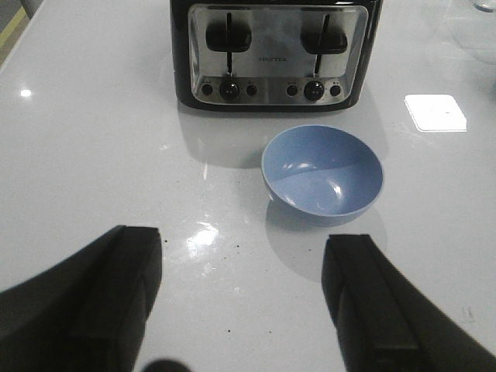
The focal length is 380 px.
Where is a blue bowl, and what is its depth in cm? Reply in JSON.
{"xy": [322, 174], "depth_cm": 47.4}
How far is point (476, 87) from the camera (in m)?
0.614
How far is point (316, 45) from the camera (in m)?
0.456
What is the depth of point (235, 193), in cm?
45.8
